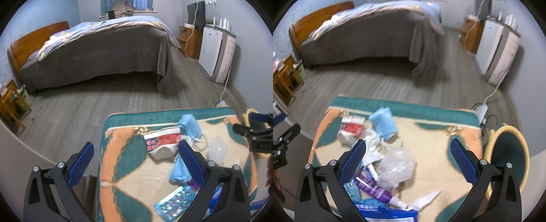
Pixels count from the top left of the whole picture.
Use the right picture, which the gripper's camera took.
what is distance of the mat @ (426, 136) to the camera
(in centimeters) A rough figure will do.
The camera is 25 cm from the mat @ (426, 136).
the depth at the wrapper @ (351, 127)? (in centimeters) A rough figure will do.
24 cm.
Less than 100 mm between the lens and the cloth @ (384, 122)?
No
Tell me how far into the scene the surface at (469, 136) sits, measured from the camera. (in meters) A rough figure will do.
I'd estimate 0.24 m.
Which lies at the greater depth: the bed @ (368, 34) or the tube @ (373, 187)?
Farther: the bed
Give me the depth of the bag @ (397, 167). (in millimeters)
Close to 177 mm.
